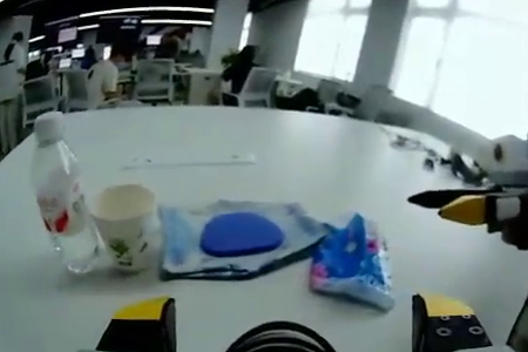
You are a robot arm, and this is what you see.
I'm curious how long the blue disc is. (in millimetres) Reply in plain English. Looks like 107 mm.
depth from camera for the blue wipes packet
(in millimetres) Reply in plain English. About 298 mm from the camera.
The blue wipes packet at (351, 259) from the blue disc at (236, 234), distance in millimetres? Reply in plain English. It's about 150 mm.
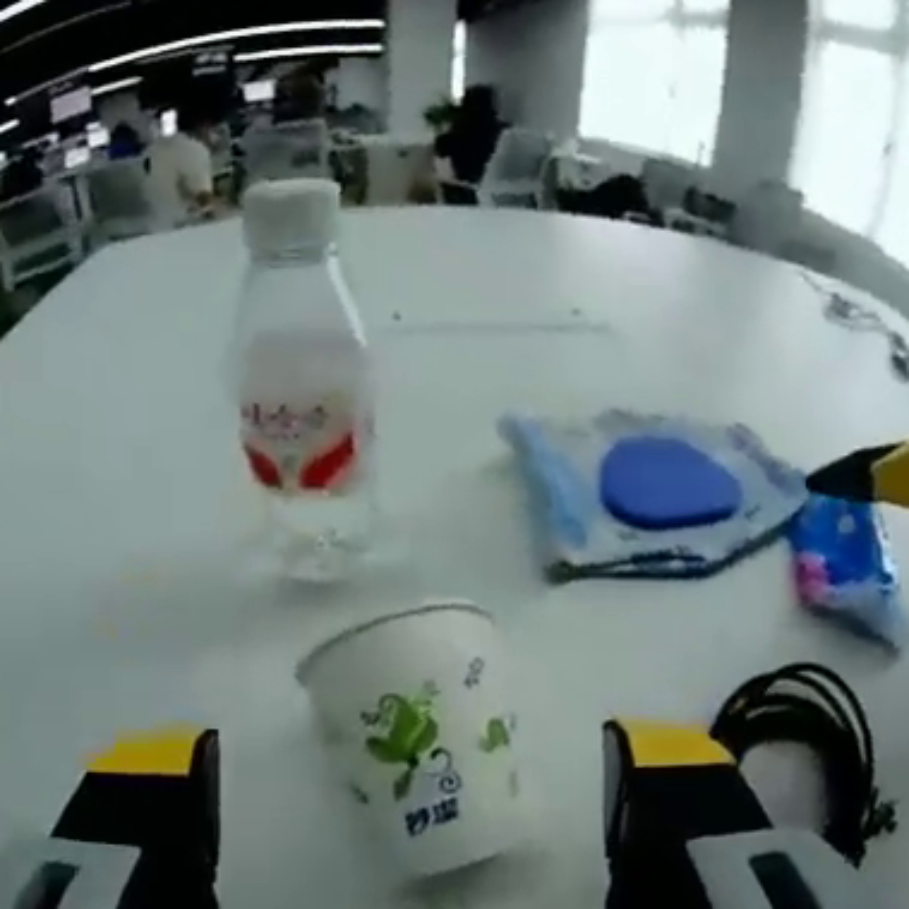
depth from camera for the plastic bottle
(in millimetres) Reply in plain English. About 160 mm from the camera.
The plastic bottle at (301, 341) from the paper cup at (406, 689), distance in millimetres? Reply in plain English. It's about 115 mm.
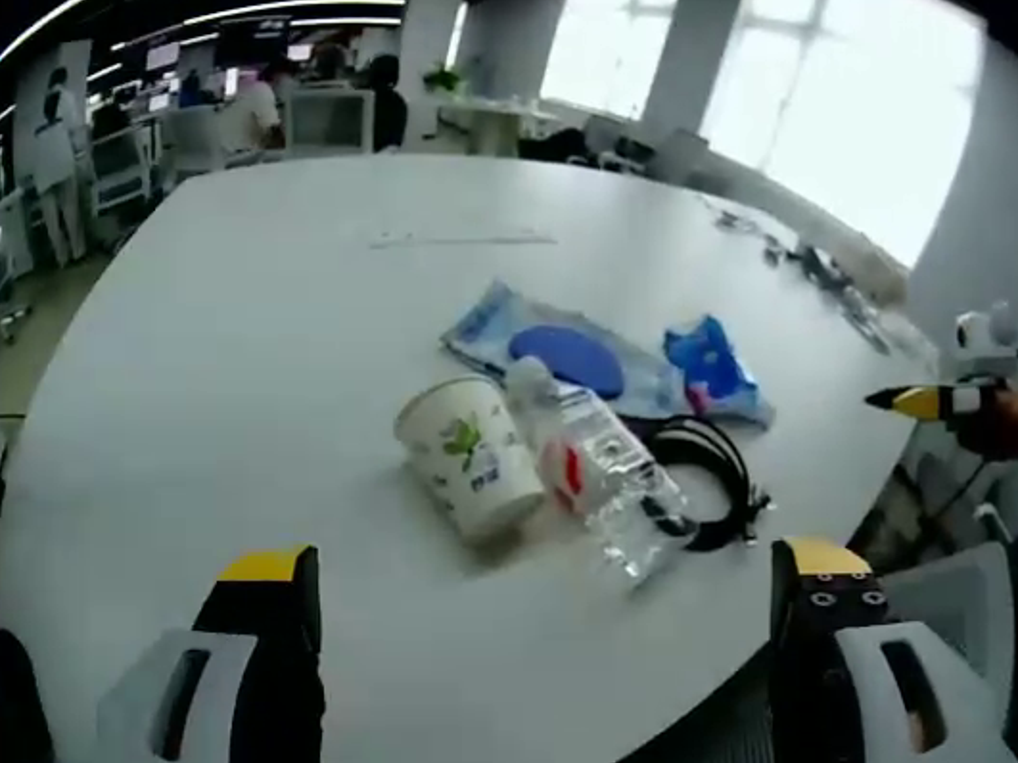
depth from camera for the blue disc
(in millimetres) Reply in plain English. About 373 mm from the camera.
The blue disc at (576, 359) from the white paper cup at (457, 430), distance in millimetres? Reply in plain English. It's about 179 mm.
